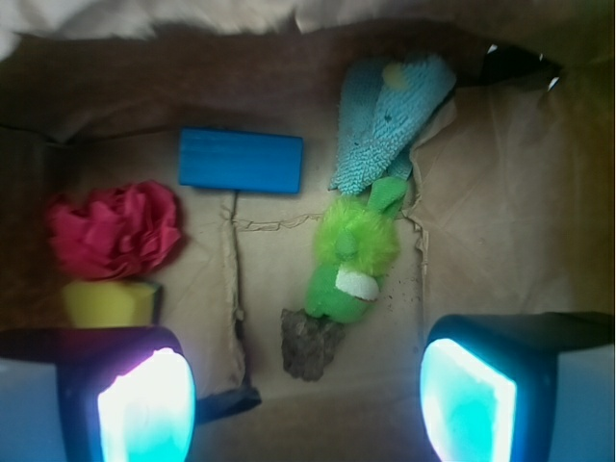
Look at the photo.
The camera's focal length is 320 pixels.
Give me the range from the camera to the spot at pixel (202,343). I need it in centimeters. 18.2 centimeters
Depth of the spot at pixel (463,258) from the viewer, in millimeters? 177 millimeters
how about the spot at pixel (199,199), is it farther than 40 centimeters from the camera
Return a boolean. false
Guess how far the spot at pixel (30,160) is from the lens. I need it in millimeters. 152 millimeters
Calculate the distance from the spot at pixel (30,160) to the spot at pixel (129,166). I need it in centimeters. 5.0 centimeters
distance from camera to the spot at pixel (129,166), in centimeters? 18.7 centimeters
